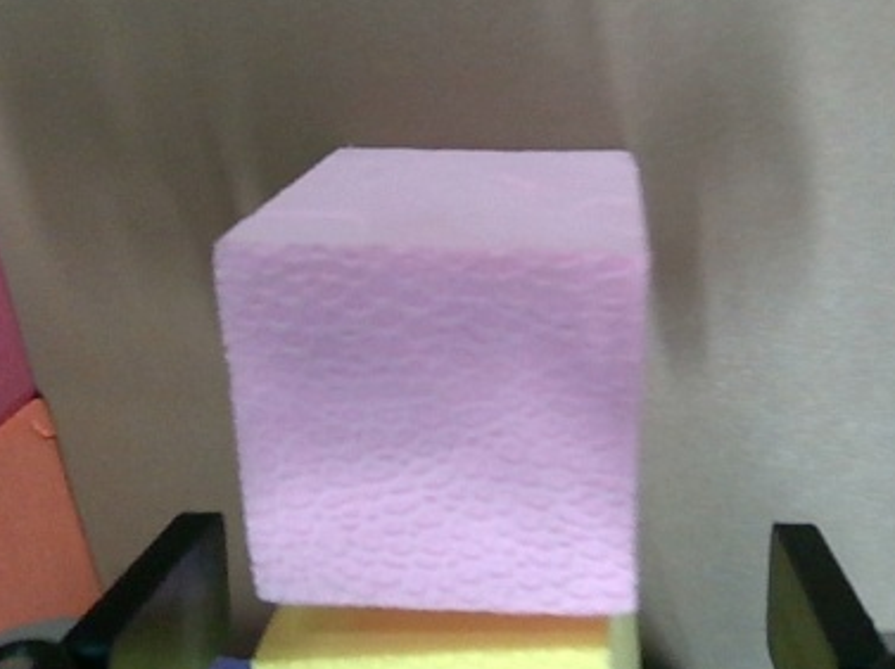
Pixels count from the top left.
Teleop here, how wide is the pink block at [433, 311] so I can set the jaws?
Edge to edge, the pink block at [433, 311] spans 0.056 metres.
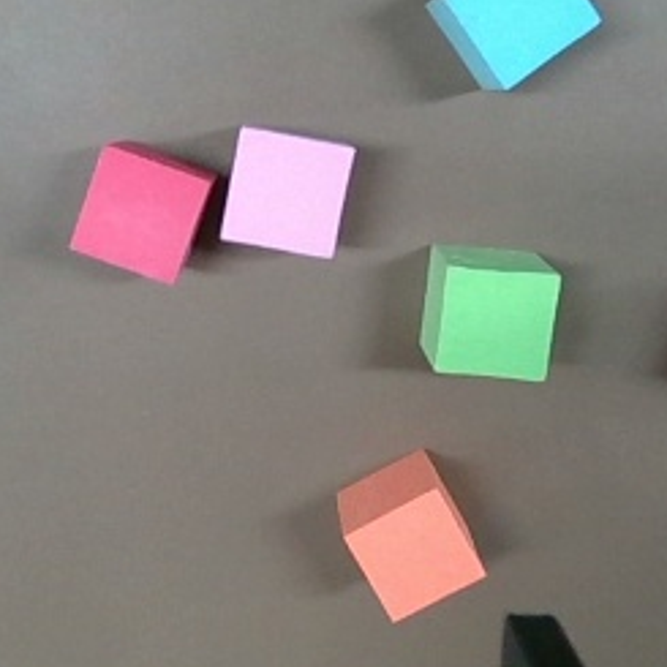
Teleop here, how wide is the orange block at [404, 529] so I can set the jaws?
Edge to edge, the orange block at [404, 529] spans 0.060 metres.
